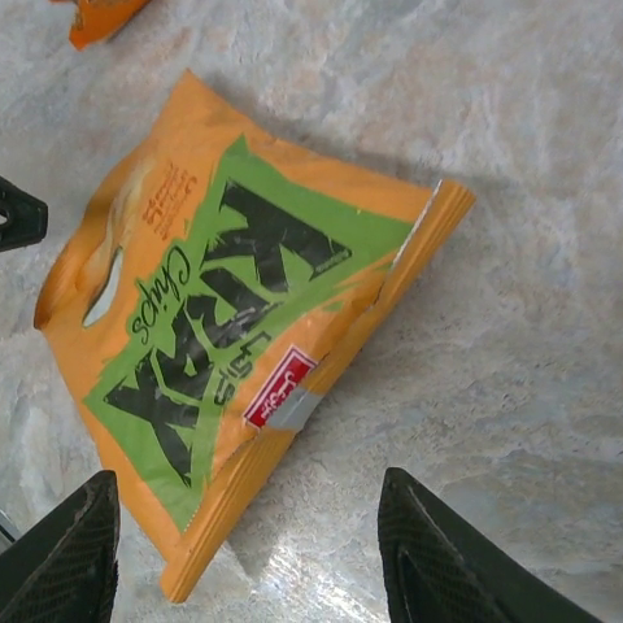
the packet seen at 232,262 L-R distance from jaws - left 6 mm
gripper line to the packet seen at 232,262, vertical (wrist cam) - up 12 mm
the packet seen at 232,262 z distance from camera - 173 mm
